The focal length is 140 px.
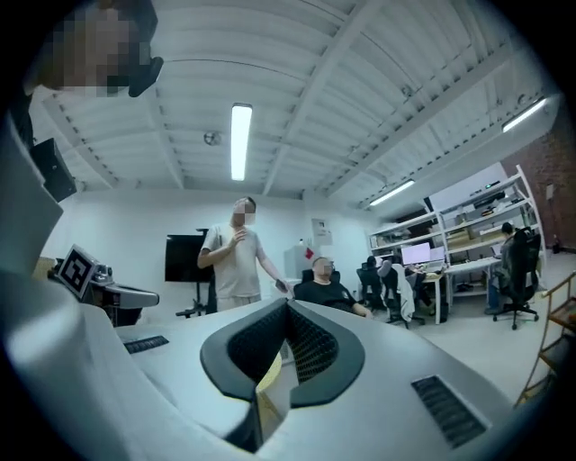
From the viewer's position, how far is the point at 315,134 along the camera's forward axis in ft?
6.851

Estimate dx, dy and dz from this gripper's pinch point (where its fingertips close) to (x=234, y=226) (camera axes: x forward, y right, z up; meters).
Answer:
(1.232, -0.491, 0.121)

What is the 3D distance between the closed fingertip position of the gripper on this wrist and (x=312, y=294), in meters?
1.463

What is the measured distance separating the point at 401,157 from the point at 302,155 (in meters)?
2.496

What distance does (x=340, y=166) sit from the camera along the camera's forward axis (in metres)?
3.033

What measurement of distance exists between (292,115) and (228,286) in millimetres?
2431

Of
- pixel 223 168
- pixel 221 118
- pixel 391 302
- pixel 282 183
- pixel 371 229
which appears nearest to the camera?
pixel 221 118

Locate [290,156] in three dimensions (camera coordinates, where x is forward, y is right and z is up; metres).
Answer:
(2.668, 0.143, 1.635)

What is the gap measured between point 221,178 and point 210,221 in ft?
3.733

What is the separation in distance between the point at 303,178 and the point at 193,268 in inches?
130.04

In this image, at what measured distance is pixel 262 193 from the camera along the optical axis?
12.293 feet

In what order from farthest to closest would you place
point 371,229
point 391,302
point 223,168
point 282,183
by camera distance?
point 371,229
point 282,183
point 223,168
point 391,302

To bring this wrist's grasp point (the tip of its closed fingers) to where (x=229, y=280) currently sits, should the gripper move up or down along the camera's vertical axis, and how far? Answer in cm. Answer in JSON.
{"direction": "down", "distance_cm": 37.6}

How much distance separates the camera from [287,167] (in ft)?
9.836

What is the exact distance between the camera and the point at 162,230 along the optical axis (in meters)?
2.569

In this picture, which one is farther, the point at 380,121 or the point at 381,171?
the point at 381,171

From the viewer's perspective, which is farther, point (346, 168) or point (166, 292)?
point (346, 168)

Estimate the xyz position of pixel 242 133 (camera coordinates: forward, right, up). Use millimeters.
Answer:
(1549, -547, 1332)

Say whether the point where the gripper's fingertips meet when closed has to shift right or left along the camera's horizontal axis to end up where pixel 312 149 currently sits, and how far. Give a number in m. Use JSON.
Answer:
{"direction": "right", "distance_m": 0.588}

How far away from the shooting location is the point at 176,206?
2847mm

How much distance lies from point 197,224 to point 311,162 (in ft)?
9.996

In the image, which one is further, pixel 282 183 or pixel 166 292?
pixel 282 183

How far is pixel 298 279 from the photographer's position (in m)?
2.003

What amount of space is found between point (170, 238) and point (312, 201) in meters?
3.712

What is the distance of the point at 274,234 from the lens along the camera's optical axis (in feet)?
11.427

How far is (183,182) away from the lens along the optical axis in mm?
2873

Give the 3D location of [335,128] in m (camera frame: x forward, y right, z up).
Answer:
(1.932, 0.893, 1.811)
